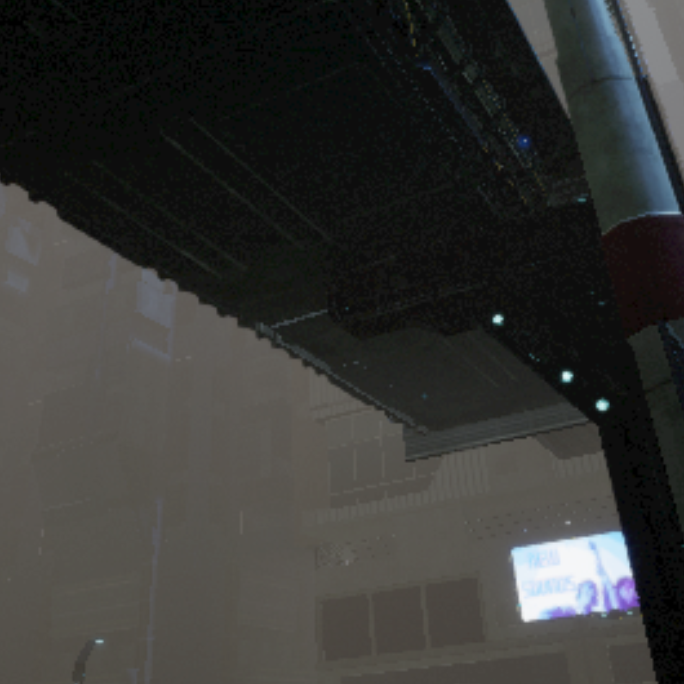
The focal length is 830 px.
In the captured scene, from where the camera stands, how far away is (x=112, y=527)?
46743 millimetres

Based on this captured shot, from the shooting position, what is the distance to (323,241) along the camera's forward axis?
9843mm

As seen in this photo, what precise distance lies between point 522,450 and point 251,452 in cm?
1661

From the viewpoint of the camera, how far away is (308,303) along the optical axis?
37.2ft

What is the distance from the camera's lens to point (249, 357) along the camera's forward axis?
51.5 meters

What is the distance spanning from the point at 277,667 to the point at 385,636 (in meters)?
10.2

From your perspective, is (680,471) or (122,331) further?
(122,331)

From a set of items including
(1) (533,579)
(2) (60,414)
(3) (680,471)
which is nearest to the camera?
(3) (680,471)

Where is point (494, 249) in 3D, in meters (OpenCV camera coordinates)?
(1.77, -1.13, 9.54)

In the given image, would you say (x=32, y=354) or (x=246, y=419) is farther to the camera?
(x=32, y=354)

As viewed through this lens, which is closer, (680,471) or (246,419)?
(680,471)

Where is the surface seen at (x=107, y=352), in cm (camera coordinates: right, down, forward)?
(-1352, 22, 4875)

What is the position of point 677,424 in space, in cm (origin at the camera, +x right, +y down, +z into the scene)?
(286, 64, 724)

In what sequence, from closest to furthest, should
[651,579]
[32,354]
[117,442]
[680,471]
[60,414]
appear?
1. [680,471]
2. [651,579]
3. [117,442]
4. [60,414]
5. [32,354]

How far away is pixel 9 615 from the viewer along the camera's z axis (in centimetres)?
4974

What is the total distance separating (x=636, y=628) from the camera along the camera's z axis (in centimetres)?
3391

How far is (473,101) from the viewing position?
814 cm

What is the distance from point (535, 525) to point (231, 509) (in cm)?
1712

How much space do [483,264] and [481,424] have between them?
7326mm

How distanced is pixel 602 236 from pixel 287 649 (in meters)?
45.3

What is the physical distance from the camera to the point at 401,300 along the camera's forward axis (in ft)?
32.7

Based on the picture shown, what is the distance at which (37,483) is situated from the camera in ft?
172

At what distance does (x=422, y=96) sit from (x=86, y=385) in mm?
44029
